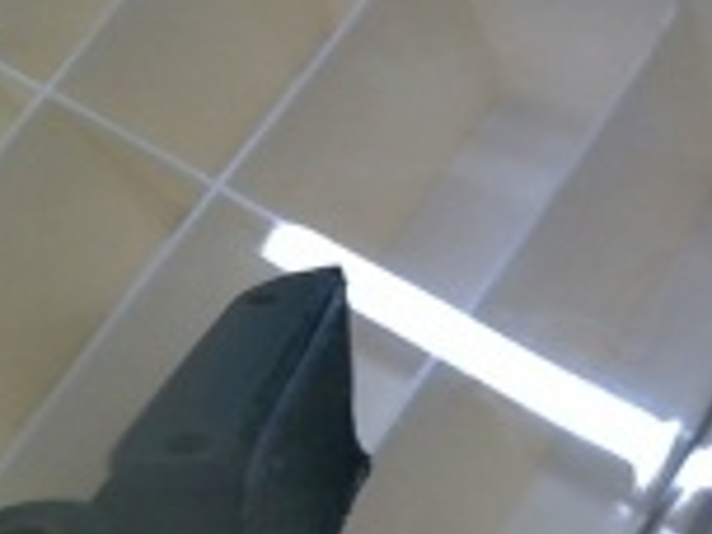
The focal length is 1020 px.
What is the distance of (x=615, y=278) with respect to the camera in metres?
0.173

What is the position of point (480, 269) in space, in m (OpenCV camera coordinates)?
(0.026, 0.000, 0.207)

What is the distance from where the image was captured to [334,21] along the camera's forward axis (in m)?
0.250

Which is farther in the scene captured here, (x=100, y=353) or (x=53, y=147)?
(x=53, y=147)

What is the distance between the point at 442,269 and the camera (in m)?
0.211

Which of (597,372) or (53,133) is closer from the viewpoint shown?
(597,372)

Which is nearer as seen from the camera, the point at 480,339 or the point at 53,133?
the point at 480,339

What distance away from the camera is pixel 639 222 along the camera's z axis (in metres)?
0.172

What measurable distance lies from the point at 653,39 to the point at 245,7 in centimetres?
11.1

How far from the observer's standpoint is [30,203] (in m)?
0.222

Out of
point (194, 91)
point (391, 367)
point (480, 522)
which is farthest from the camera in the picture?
point (194, 91)

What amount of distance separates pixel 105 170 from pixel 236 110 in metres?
0.032

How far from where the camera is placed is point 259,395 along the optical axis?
0.079m

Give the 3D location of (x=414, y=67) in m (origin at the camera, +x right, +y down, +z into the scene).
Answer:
(0.012, -0.039, 0.201)

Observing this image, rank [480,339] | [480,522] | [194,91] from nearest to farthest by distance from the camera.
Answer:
1. [480,339]
2. [480,522]
3. [194,91]

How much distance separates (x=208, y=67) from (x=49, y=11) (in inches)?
2.12

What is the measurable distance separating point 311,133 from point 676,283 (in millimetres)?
73

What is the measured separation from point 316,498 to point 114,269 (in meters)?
0.163

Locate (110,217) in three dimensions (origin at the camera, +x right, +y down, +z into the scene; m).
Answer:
(-0.052, -0.011, 0.237)

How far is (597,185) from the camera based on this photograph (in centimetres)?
15.8

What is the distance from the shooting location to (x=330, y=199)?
7.87 inches

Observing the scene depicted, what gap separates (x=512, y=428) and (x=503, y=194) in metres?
0.059

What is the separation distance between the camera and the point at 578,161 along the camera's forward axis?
0.152 m
